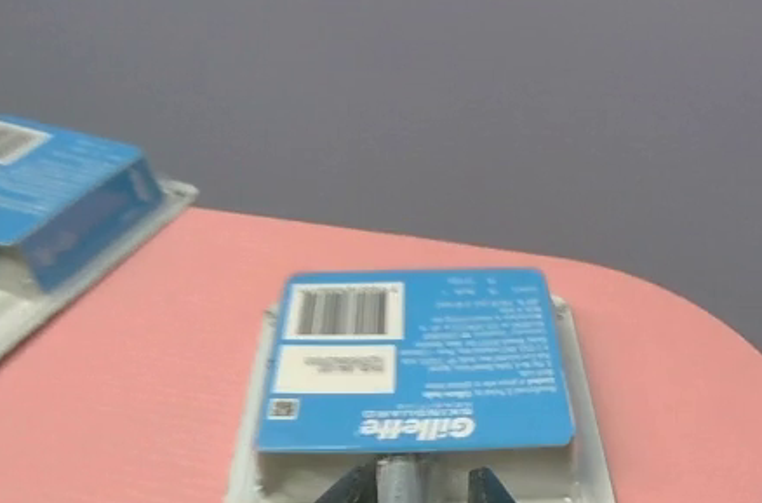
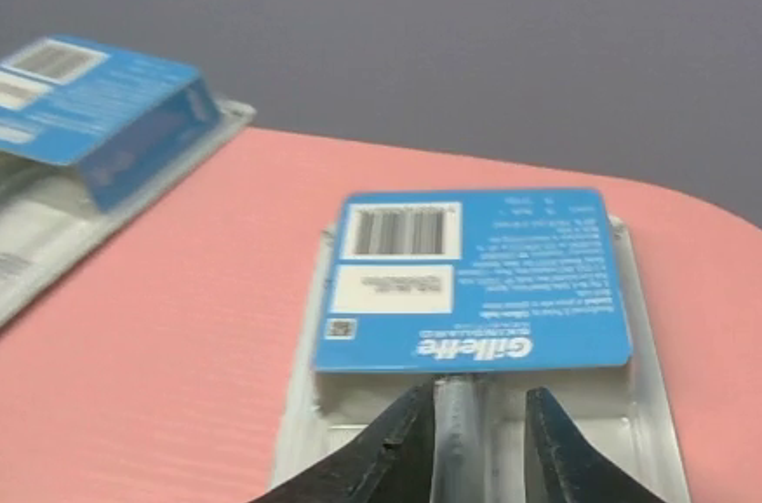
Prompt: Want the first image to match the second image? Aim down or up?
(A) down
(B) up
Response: A

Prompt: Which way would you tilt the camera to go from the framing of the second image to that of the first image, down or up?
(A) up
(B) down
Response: A

